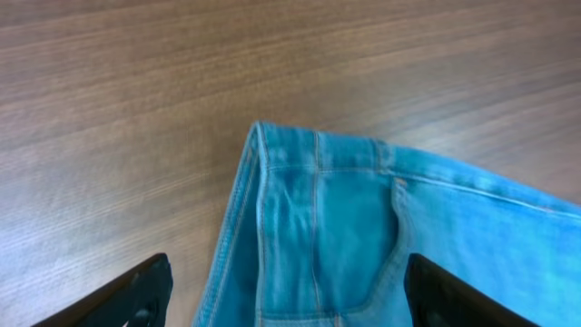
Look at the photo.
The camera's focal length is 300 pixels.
the jeans at (348, 201) from gripper fingertips (inches):
4.0
